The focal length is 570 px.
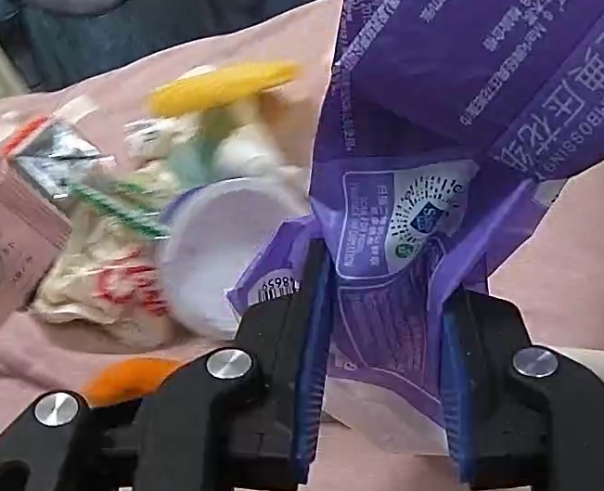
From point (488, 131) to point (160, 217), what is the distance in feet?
0.860

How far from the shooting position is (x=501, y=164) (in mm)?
91

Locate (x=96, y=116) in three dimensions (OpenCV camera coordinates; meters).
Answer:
(-0.231, -0.132, 0.593)

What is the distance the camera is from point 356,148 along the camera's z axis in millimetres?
103

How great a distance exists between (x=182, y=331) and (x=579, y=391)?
0.981 feet

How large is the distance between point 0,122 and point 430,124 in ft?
2.789

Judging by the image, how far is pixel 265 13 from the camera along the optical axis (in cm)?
99.7

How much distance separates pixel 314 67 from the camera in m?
0.432

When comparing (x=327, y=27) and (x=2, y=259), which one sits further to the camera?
(x=327, y=27)

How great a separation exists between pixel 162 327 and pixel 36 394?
0.090m

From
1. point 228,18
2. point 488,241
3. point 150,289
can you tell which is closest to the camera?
point 488,241

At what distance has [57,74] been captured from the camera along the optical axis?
2101 mm

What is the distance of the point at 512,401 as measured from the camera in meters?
0.077

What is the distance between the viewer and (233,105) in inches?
14.19

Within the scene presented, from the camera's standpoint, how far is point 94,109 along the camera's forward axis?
2.012 feet

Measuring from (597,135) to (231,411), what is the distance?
0.069 meters

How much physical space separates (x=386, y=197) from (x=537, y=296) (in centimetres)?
14.6

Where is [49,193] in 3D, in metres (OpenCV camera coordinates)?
(-0.154, -0.025, 0.323)

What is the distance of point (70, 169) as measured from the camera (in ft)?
1.104

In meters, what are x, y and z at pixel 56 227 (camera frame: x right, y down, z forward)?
(-0.077, -0.002, 0.167)

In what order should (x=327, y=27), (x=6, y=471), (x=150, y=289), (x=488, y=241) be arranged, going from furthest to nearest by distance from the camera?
(x=327, y=27)
(x=150, y=289)
(x=488, y=241)
(x=6, y=471)

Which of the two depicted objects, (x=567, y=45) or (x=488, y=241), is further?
(x=488, y=241)

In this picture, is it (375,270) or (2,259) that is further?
(2,259)
